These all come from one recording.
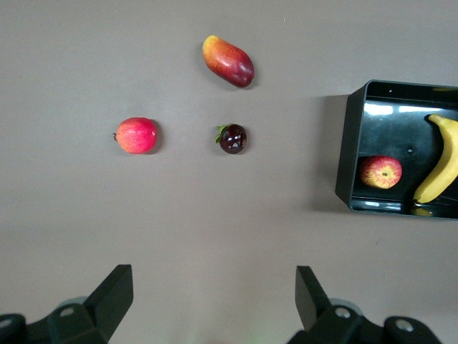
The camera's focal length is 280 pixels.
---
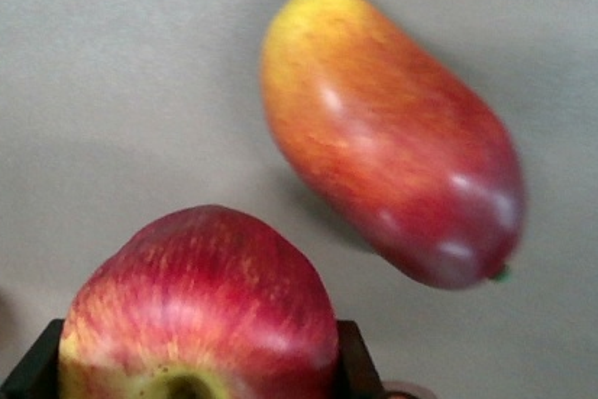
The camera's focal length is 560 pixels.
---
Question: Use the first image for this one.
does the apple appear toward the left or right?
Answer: right

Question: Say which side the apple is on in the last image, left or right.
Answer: left

